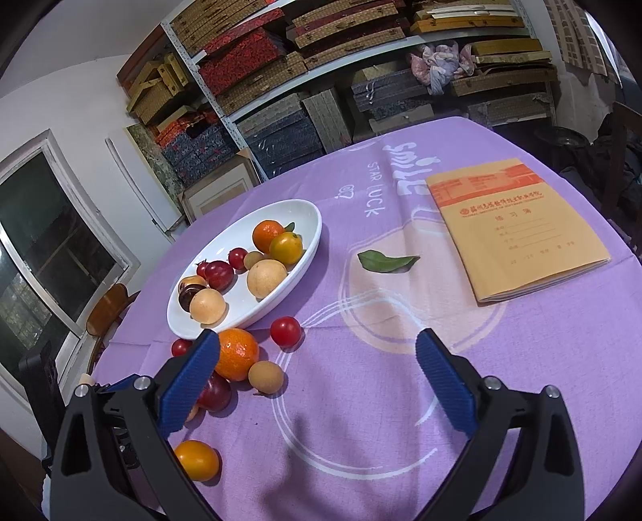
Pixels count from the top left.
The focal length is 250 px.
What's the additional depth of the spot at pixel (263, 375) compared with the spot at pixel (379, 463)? 2.6 inches
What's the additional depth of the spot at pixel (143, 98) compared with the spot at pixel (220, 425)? 36.2 inches
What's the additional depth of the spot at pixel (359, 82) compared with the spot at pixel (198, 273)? 25.9 inches
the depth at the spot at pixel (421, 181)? 12.4 inches
